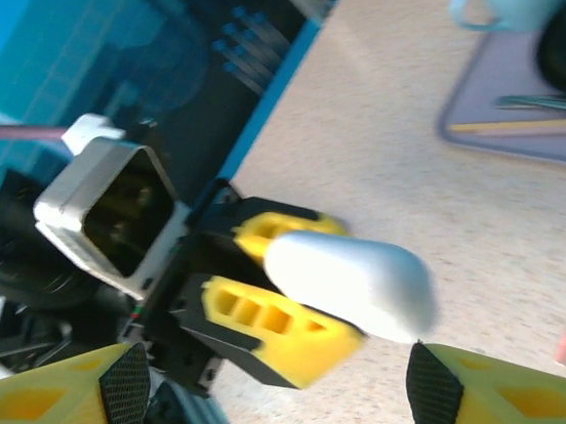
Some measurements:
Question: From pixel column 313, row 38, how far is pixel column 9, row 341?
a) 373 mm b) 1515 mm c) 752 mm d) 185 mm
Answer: c

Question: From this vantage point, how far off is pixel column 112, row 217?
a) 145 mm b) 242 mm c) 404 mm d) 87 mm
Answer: a

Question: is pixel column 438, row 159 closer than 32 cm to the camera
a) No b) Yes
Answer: a

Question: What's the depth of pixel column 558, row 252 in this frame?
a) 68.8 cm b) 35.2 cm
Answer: b

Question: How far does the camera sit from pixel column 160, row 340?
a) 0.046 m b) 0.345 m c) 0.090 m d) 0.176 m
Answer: d

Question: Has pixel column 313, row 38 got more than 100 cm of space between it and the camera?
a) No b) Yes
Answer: a

